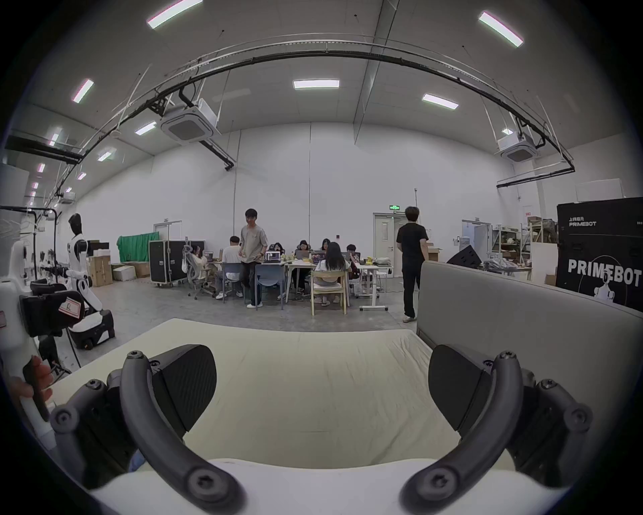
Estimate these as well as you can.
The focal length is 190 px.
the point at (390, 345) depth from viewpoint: 108 centimeters
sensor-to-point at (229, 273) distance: 352 centimeters
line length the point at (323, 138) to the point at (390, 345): 682 centimeters
